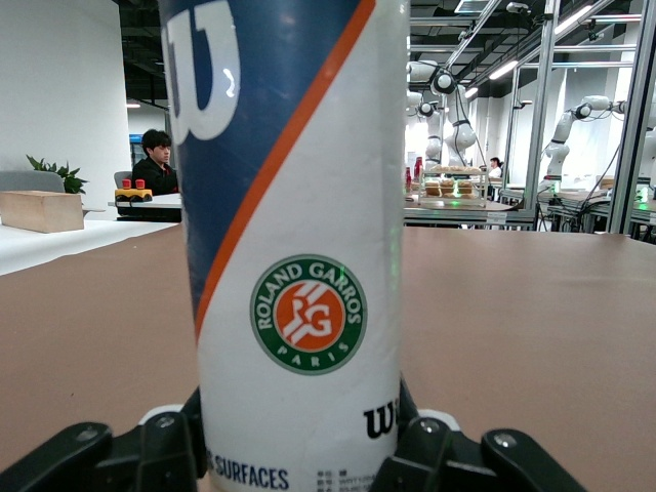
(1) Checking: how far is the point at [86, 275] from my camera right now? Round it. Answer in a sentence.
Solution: I'd estimate 0.58m.
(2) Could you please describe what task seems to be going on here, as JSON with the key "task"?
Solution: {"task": "grasping an upright cylindrical container on a brown tabletop"}
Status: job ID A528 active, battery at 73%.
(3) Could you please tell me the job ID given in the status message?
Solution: The job ID is A528.
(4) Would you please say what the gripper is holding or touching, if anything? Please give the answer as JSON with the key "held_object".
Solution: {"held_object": "a cylindrical container in white and blue with an orange stripe and a round Roland Garros Paris logo"}
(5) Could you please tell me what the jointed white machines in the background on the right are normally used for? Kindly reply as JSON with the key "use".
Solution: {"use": "moving and handling objects automatically"}
